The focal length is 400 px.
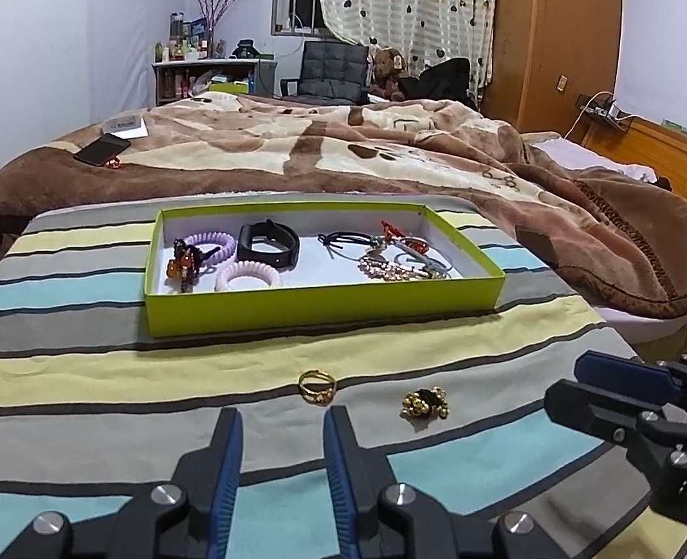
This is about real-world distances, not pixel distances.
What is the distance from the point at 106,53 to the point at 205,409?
227.2 centimetres

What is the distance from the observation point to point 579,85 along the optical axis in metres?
1.637

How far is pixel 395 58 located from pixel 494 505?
2.629 meters

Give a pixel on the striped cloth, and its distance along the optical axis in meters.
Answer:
(42, 365), 0.192 meters

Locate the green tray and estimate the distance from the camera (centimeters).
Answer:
[325,312], 26.7 centimeters

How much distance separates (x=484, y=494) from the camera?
6.82 inches

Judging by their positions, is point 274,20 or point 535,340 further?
point 274,20

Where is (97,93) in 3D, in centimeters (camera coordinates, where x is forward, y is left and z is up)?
(164.7, 125.3, 104.0)

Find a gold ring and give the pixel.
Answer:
(318, 386)

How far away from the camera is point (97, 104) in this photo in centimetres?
167.3

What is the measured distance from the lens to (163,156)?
0.784 meters

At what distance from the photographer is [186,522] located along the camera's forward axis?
6.5 centimetres

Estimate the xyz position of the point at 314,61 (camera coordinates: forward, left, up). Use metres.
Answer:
(2.381, 0.139, 1.471)

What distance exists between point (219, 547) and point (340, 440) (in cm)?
4.3

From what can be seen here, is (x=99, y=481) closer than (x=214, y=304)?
Yes

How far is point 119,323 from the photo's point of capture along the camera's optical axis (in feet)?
0.788

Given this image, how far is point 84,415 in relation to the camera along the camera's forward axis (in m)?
0.171

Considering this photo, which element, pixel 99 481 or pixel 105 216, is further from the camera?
pixel 105 216

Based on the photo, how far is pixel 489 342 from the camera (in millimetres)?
285

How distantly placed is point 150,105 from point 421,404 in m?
2.673
